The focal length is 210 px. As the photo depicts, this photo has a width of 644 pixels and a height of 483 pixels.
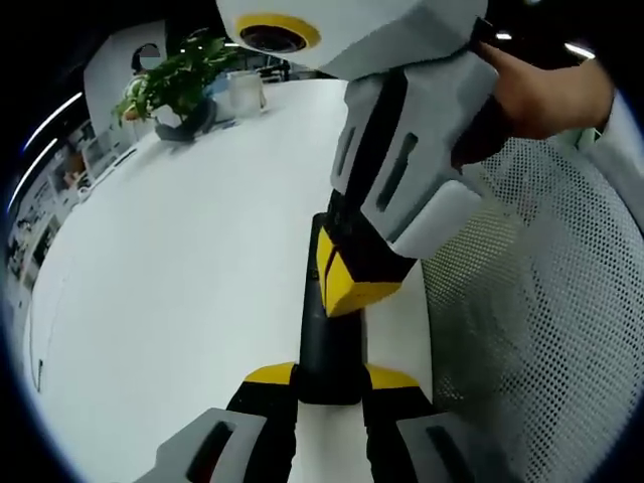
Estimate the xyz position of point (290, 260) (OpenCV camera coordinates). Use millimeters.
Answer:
(-35, 2, 174)

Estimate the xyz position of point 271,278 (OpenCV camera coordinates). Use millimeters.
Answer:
(-49, 16, 164)

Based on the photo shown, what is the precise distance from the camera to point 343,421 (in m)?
0.101

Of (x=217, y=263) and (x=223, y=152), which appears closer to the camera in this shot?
(x=217, y=263)

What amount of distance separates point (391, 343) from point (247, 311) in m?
0.106

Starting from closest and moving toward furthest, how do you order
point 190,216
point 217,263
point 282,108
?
point 217,263 < point 190,216 < point 282,108

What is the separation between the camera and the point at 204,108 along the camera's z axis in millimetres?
370

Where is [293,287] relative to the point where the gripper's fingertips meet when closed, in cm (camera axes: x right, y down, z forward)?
(-2.7, -2.8, 3.5)

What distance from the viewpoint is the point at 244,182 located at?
246mm

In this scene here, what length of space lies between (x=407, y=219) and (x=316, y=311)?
89mm

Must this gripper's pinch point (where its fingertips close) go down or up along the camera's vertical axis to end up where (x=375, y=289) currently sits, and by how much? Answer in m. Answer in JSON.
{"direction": "up", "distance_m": 0.037}

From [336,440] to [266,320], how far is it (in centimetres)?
9.6

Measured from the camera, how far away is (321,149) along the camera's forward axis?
29.7cm

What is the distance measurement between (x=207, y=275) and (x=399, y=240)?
0.167 m

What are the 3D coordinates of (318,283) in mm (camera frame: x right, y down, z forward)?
(-10, 18, 146)

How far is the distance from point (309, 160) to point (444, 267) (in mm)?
223

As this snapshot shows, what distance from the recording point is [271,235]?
7.48 inches

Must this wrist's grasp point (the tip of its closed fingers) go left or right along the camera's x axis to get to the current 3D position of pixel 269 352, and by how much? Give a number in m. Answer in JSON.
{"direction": "left", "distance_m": 0.040}

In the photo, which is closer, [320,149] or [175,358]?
[175,358]

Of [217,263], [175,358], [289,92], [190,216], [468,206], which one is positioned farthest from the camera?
[289,92]

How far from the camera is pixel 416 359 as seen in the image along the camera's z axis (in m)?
0.124

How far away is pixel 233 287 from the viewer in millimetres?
158

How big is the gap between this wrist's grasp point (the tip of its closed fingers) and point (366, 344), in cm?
2.7

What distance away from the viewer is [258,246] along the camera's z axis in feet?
0.601

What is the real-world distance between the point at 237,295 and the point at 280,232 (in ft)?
0.229

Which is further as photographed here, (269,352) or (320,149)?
(320,149)

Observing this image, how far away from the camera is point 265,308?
0.486ft
